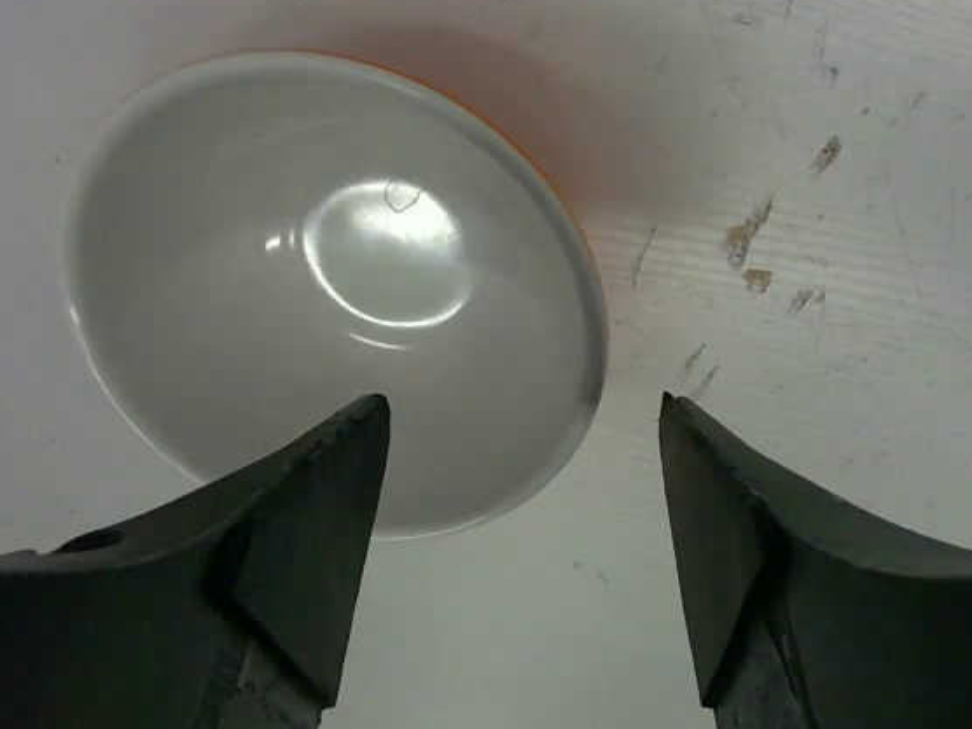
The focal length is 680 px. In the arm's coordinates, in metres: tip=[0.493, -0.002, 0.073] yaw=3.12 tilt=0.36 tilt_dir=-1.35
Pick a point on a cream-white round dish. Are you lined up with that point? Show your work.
Cream-white round dish: at (303, 235)
Where the gripper would land: (531, 370)
Offset right in the picture ≈ -0.067 m
Offset up in the picture ≈ 0.023 m
Picture right, in the arm's axes = (cos(yaw), sin(yaw)) = (cos(3.12), sin(3.12)) = (-1.000, 0.022)
Picture up, in the arm's axes = (-sin(yaw), cos(yaw)) = (-0.022, -1.000)
Move = offset right · picture right + offset up · picture up = -0.067 · (-1.000, 0.022) + 0.023 · (-0.022, -1.000) = (0.066, -0.024) m
Goal = tip + move = (0.493, -0.002) + (0.066, -0.024) = (0.559, -0.026) m
Length of the move = √(0.066² + (-0.024)²) = 0.070 m
Lined up (within 0.02 m)? 0.070 ≥ 0.02, so no
